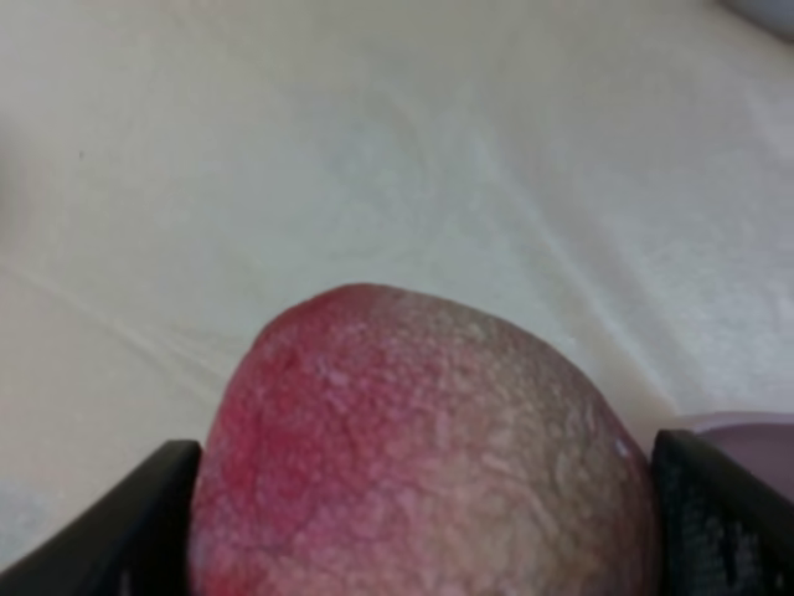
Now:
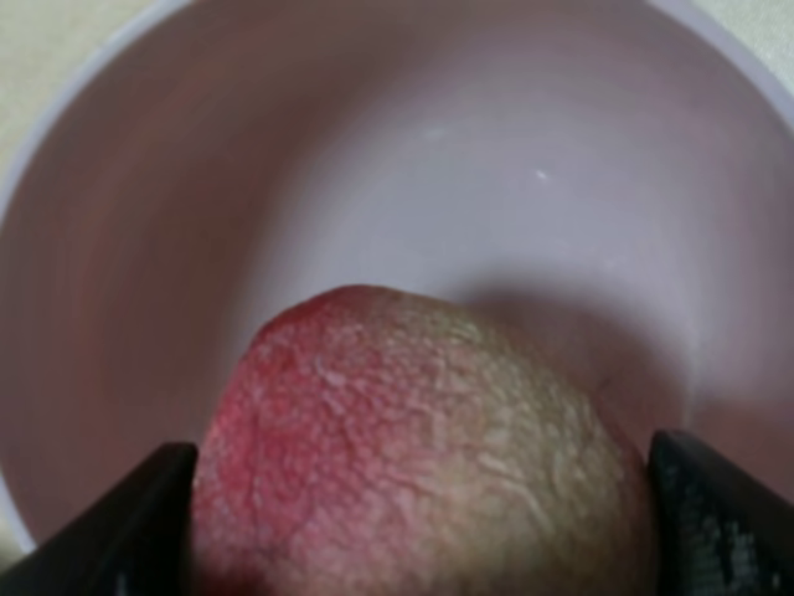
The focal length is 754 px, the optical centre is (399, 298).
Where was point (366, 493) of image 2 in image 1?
moved
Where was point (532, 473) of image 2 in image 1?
moved
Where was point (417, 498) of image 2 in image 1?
moved
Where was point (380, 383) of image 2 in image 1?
moved
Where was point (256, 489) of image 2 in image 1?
moved
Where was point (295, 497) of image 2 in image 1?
moved
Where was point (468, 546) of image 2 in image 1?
moved
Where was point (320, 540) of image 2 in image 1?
moved
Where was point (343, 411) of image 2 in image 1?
moved
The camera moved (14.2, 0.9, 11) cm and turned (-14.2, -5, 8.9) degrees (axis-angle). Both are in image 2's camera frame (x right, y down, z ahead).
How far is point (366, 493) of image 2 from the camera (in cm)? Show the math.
Match in image 1: it moved, so can't triangulate
Estimated depth ≈ 8.5 cm
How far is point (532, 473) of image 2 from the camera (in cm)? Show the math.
Match in image 1: it moved, so can't triangulate
Estimated depth ≈ 8.9 cm
